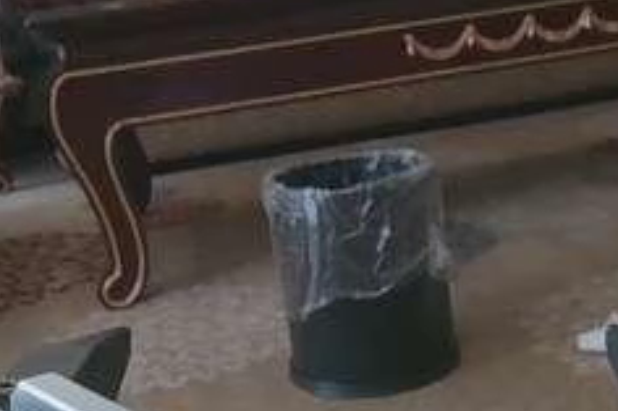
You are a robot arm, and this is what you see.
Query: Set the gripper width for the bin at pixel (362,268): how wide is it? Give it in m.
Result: About 0.208m
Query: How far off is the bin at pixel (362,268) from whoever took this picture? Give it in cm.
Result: About 122.6cm
